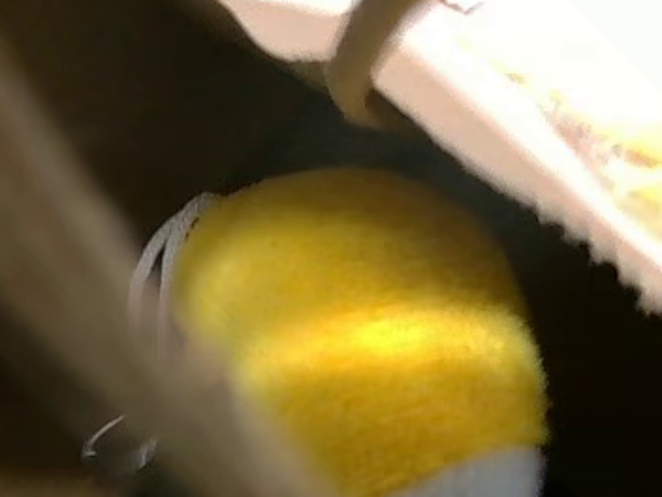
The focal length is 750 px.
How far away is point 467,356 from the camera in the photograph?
6.1 centimetres

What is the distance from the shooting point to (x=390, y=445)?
0.06 metres

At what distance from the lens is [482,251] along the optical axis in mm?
75

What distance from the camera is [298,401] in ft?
0.20

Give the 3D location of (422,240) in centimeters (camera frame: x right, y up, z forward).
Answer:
(0.9, 0.1, 7.3)

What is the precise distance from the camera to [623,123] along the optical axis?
41.2cm

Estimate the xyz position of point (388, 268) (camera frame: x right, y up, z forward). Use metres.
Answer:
(0.005, -0.002, 0.068)

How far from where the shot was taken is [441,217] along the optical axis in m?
0.08

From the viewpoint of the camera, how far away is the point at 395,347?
0.199 ft

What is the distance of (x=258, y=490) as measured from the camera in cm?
6.1

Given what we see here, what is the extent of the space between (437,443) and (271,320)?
0.02m

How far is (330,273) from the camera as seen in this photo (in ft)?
0.22

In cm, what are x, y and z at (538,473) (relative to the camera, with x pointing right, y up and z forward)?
(1.8, -2.0, 6.5)
